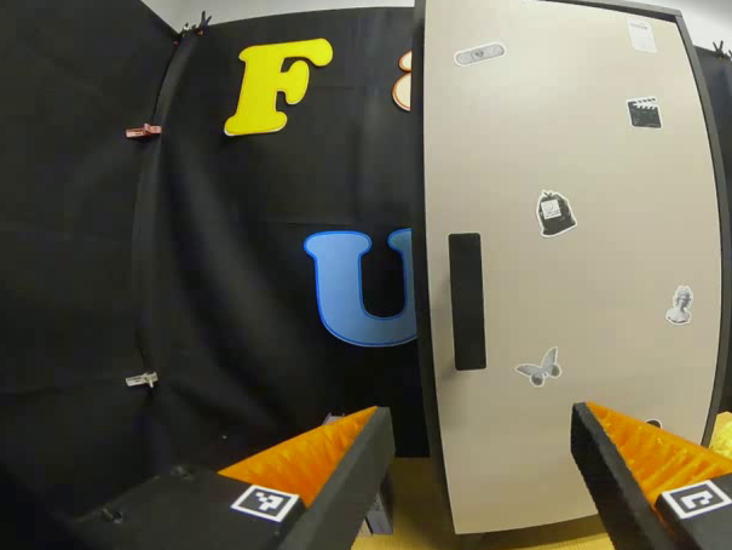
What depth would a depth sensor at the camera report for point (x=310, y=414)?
924 mm
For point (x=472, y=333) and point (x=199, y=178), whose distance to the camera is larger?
point (x=199, y=178)
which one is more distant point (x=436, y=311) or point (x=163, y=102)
point (x=163, y=102)
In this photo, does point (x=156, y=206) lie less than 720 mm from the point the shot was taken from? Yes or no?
no
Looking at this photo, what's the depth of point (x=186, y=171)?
910 mm
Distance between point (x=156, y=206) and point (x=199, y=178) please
146 mm
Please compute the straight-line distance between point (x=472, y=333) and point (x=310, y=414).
693 mm
